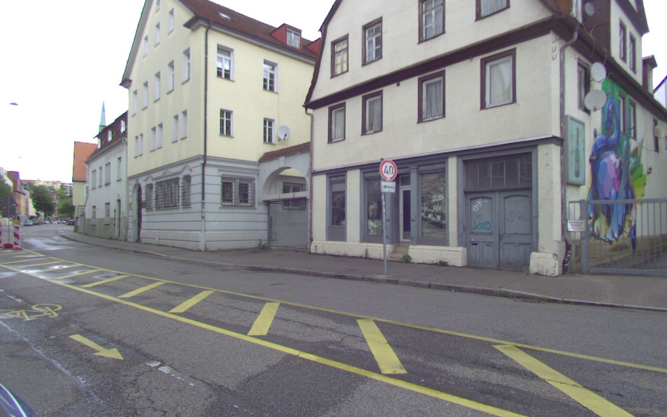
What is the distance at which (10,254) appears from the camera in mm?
18579

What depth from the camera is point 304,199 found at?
18.9 meters

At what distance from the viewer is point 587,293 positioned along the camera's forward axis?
27.1ft

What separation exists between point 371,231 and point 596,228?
24.2 ft

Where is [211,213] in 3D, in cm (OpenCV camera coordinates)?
(-601, 23, 1932)

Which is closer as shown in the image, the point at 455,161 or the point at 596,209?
the point at 596,209

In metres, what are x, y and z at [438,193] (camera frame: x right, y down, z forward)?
(3.54, -0.49, 13.27)

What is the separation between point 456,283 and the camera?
9.56m

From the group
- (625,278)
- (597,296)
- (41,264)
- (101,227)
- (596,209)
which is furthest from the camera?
(101,227)

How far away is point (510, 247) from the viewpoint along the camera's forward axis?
11513mm

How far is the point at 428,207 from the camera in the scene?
13558 mm

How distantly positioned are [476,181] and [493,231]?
2.02 meters

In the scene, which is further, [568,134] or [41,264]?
[41,264]

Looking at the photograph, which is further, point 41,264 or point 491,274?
point 41,264

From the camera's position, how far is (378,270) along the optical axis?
11.8 metres

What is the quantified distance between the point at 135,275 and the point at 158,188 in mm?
13380

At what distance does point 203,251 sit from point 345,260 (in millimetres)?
7835

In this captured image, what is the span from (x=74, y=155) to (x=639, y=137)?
64.3m

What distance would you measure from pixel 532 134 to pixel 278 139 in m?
14.1

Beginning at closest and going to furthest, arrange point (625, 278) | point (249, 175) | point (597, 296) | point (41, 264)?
point (597, 296) < point (625, 278) < point (41, 264) < point (249, 175)

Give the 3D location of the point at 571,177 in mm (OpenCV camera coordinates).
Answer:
(6627, -830, 10946)

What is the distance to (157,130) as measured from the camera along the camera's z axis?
76.1ft

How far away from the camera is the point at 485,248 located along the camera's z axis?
12.0 m
